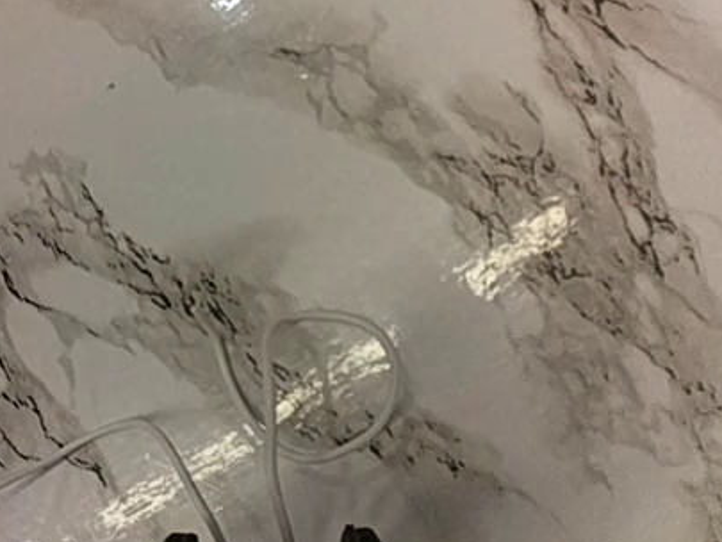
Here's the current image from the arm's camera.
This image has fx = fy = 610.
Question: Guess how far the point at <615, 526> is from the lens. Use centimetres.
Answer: I'd say 10.8 cm.

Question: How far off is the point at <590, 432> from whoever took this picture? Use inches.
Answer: The depth is 4.4 in.

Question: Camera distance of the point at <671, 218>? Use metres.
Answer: It's about 0.113 m away.

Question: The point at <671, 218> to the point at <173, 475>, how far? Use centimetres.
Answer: 11.4 cm or so.

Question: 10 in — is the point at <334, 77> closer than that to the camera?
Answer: Yep.

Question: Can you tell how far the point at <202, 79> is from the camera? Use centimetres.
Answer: Roughly 12.8 cm.

